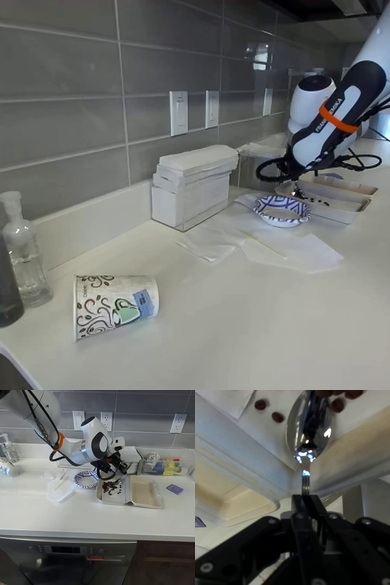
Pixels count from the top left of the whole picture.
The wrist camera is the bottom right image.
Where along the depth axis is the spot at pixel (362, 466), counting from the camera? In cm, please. 16 centimetres
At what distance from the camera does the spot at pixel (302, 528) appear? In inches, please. 4 inches
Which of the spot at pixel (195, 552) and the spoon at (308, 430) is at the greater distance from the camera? The spot at pixel (195, 552)
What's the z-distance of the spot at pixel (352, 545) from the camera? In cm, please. 10 centimetres
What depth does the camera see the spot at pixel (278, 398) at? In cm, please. 15 centimetres
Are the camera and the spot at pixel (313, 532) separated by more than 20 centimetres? No
